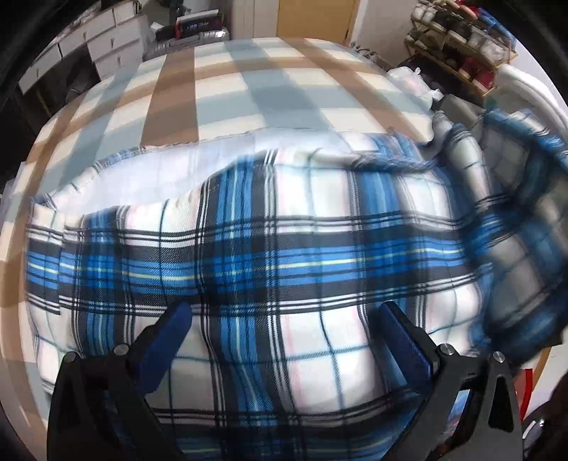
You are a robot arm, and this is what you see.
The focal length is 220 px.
<question>What's the camera depth reading for the point at (263, 58), in centimeters? Number only.</question>
<answer>24.4</answer>
<question>Let me know the depth of the point at (337, 344). Measure in centimeters. Number only.</question>
<answer>9.5</answer>
<question>I'm wondering how far the point at (205, 365) is from the checked bed cover located at (249, 89). Measure in centimeters. Number only. Write "null" for anything that's not in the picture.</question>
<answer>26.2</answer>
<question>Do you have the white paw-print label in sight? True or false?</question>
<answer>false</answer>
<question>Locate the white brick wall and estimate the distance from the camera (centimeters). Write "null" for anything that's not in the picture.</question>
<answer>null</answer>
